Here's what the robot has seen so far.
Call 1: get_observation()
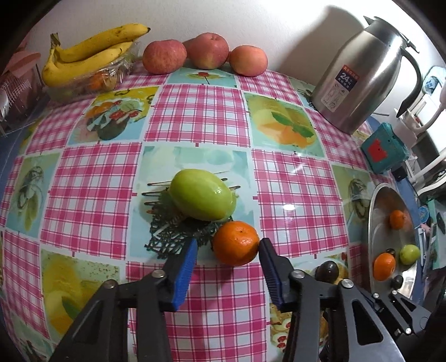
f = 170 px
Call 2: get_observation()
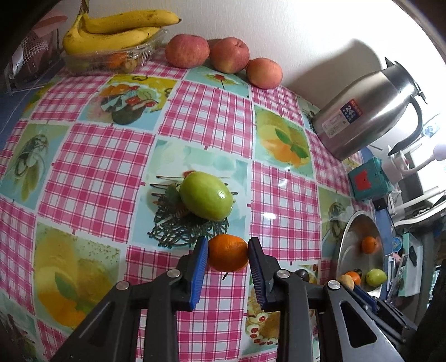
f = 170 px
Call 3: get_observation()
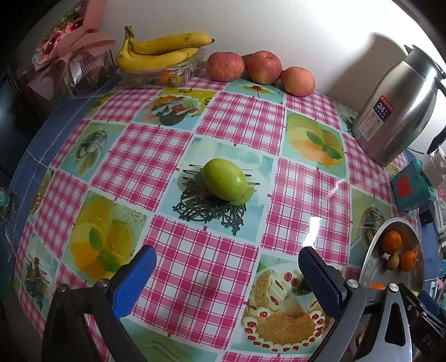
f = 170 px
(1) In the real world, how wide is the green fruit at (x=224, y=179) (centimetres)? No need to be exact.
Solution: 5 centimeters
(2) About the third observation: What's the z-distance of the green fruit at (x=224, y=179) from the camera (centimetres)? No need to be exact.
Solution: 17 centimeters
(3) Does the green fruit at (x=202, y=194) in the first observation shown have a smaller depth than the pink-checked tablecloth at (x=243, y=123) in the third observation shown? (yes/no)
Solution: Yes
